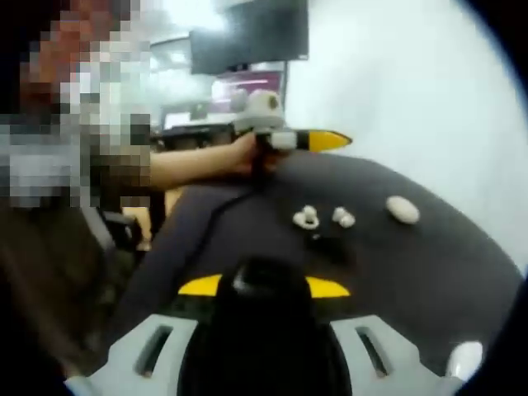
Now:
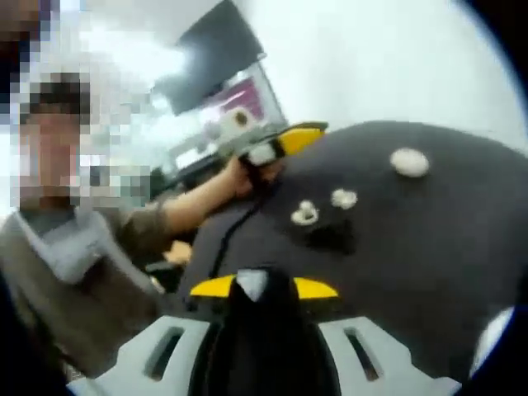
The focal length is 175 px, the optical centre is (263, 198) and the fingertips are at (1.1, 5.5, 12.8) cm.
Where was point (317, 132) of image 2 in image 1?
[343, 142]
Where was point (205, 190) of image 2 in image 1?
[195, 156]
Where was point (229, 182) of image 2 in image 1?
[231, 157]
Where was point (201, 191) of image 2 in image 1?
[190, 156]
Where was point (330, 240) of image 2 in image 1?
[330, 250]
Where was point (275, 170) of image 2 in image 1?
[277, 164]
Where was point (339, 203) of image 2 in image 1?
[339, 219]
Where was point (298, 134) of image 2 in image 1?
[327, 136]
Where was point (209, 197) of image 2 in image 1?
[197, 165]
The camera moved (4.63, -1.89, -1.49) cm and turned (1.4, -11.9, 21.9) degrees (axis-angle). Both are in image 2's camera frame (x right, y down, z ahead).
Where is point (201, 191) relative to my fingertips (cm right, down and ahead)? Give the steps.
In image 1: (190, 156)
Lens distortion: too large to triangulate
Depth ≈ 34.0 cm
Right of the camera ≈ -12.6 cm
Down from the camera ≈ -1.3 cm
From the fingertips = (right, down, depth) - fingertips = (-12.6, -1.3, 34.0) - (1.1, 5.5, 12.8) = (-13.7, -6.8, 21.2) cm
If I closed now, would that point be between the fingertips? no
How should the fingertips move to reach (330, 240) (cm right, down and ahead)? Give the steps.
In image 1: (330, 250)
Lens distortion: small
Without the rotation = (330, 250) rotated by (-1.4, 11.9, -21.9) degrees = (394, 221)
Parallax in x = 394 - 330 = 64 px
Pixels from centre = 394 - 263 = 131 px
Depth = (focal length × move right - pixels from centre × move ahead) / parallax = (175 × 4.63 - 131 × (-1.49)) / 64 = (810.25 - (-195.19)) / 64 = 1005.44 / 64 = 15.7 cm
Right of the camera ≈ 6.4 cm
Down from the camera ≈ 4.0 cm
From the fingertips = (right, down, depth) - fingertips = (6.4, 4.0, 15.7) - (1.1, 5.5, 12.8) = (5.3, -1.5, 2.9) cm
If I closed now, would that point be between the fingertips? no
